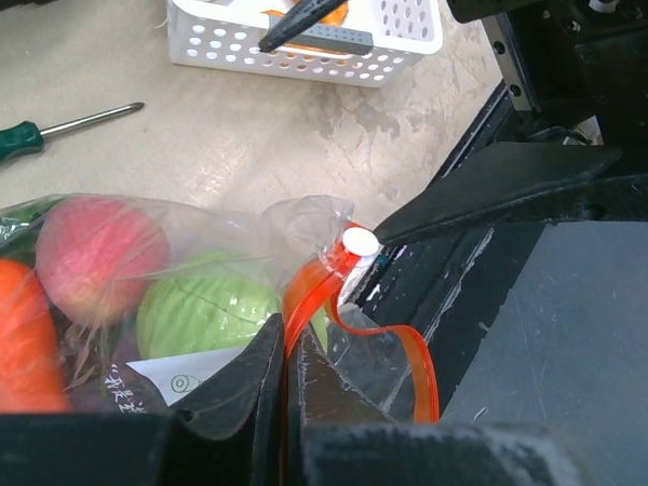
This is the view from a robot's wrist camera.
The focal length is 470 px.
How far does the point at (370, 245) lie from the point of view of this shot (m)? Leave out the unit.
0.185
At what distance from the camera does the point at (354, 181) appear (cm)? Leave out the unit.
40.9
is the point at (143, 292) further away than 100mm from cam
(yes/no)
yes
